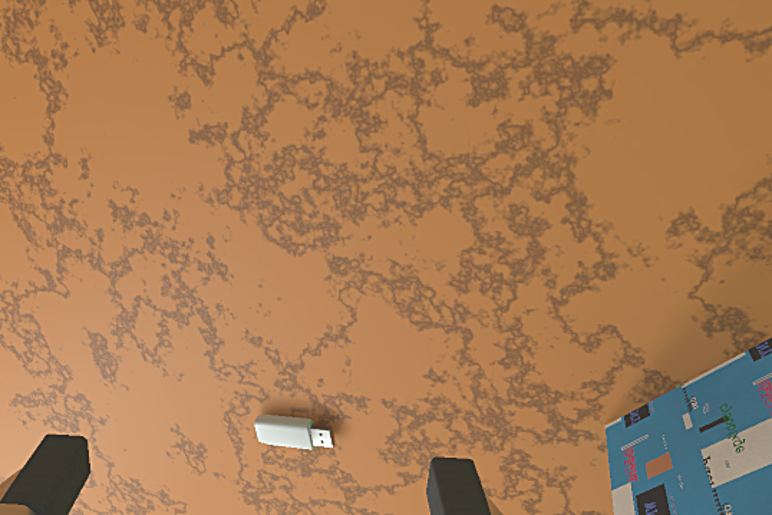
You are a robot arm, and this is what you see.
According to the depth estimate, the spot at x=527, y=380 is 27.2 cm from the camera.
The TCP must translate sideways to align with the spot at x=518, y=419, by 10.9 cm right.
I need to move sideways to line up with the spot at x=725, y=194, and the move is 16.0 cm right.
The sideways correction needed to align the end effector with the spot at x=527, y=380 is 10.9 cm right.
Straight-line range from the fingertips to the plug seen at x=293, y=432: 20.4 cm.
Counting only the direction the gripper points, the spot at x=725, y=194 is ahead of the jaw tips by 10.4 cm.
